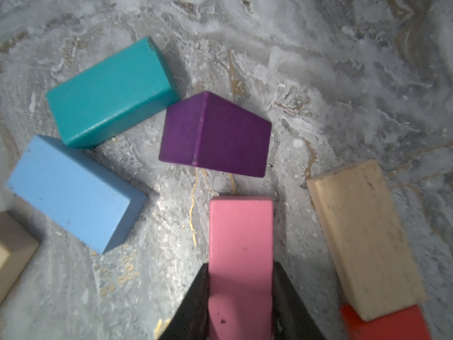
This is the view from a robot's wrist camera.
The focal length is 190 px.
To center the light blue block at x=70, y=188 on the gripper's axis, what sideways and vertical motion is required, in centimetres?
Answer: It's 7.9 cm to the left and 4.1 cm up in the gripper's frame.
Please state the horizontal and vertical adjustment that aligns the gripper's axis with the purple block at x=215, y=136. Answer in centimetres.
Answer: The sideways and vertical offset from the gripper's axis to the purple block at x=215, y=136 is 1.2 cm to the left and 6.3 cm up.
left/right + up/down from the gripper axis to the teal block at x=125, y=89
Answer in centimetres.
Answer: The sideways and vertical offset from the gripper's axis to the teal block at x=125, y=89 is 5.5 cm to the left and 7.8 cm up.
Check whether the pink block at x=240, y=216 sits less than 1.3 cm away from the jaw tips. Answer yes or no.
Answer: no
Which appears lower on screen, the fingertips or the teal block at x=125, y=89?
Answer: In the picture, the fingertips appear lower than the teal block at x=125, y=89.
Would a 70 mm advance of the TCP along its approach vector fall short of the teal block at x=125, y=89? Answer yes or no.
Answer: no
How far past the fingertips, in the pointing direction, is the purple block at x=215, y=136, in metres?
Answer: Close to 0.012 m.
